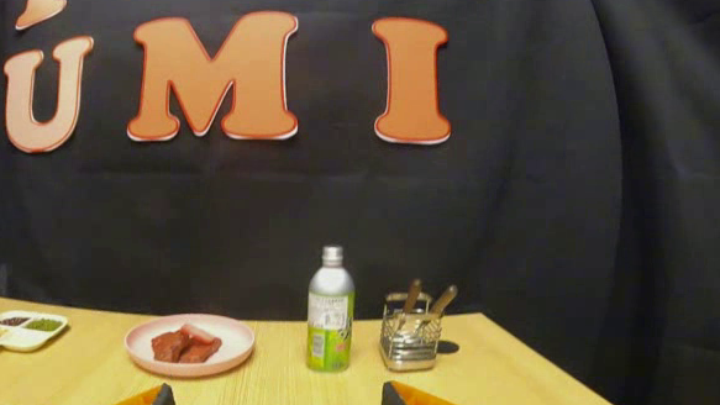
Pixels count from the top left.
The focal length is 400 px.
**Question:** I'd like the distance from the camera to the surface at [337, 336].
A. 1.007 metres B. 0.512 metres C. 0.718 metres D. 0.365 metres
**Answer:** B

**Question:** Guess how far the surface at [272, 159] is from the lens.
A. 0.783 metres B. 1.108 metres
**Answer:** A

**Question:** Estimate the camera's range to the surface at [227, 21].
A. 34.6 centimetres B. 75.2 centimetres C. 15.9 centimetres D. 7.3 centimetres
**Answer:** B

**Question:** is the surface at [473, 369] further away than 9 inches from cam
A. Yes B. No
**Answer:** A

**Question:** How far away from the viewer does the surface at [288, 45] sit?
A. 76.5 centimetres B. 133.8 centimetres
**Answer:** A

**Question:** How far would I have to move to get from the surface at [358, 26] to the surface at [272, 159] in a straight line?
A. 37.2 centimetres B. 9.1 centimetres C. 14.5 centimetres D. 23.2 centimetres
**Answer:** A

